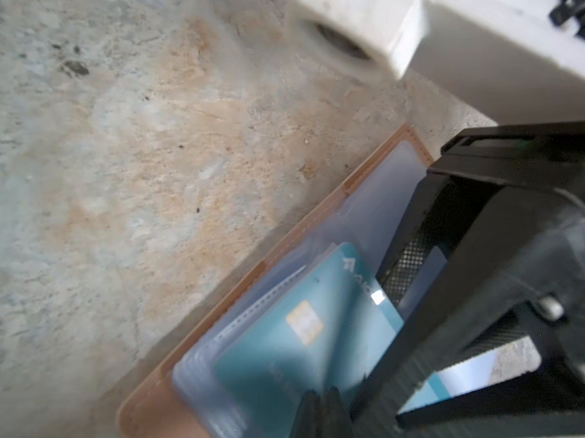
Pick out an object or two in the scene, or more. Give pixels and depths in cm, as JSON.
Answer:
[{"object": "teal credit card", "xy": [289, 363], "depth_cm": 10.4}]

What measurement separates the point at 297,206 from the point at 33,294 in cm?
8.4

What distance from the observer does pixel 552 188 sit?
69mm

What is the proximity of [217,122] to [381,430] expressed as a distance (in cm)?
10.8

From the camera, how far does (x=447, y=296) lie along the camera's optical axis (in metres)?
0.079

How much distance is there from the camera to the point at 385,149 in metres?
0.168

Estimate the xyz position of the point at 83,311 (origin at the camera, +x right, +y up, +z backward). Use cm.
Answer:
(-5.5, -2.3, -9.5)

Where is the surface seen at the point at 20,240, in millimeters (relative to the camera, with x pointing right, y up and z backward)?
(-69, -5, -92)

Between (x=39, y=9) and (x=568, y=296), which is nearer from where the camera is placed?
(x=568, y=296)

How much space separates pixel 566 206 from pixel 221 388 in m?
0.096

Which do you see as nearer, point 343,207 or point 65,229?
point 65,229

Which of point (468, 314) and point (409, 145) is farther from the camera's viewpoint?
point (409, 145)

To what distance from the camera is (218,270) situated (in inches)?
4.51

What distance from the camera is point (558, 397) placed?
0.084 m

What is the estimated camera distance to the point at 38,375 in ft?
0.289

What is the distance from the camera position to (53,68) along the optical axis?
105 mm

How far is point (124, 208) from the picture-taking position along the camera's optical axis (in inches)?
4.16
